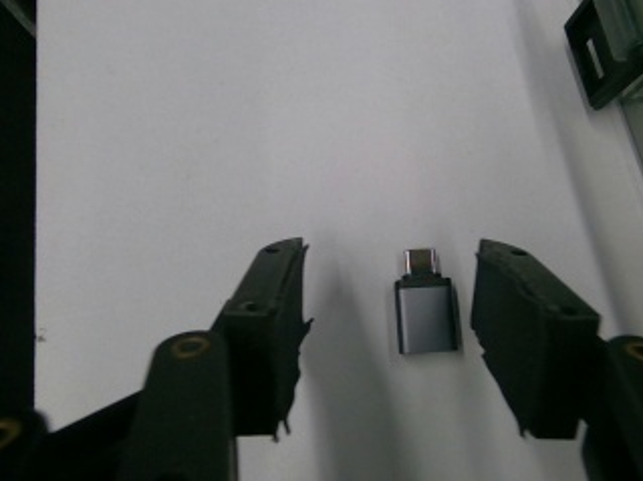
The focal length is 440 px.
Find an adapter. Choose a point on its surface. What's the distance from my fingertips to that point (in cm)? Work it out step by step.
Where the fingertips would meet: pixel (380, 264), depth ≈ 11.2 cm
Adapter: pixel (428, 333), depth ≈ 10.9 cm
Forward = object depth - fingertip depth = 10.9 - 11.2 = -0.3 cm
Right of the fingertips ≈ 1.2 cm
Down from the fingertips ≈ 1.7 cm
Straight-line distance = √(forward² + right² + down²) = √((-0.3)² + 1.2² + 1.7²) = 2.1 cm
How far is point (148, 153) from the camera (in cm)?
13.0
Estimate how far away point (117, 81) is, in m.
0.136
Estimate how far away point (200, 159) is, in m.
0.129
